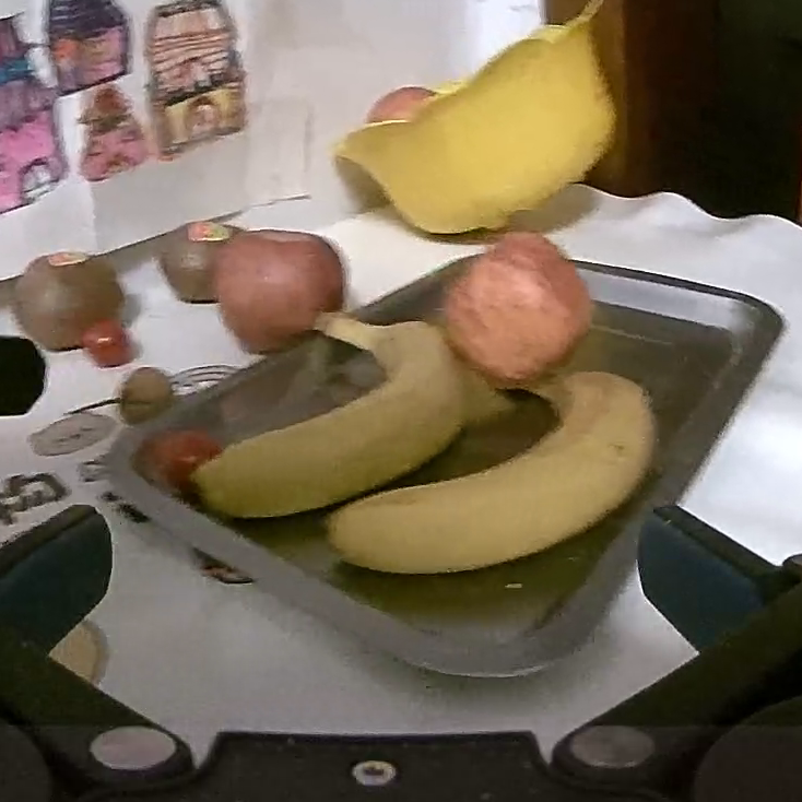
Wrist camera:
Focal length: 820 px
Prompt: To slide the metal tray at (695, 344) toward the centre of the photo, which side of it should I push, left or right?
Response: right

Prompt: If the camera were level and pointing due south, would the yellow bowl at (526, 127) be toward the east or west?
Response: west

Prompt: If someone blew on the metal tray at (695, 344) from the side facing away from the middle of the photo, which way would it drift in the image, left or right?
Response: left

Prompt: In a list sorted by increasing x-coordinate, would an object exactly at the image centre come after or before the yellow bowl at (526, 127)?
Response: before

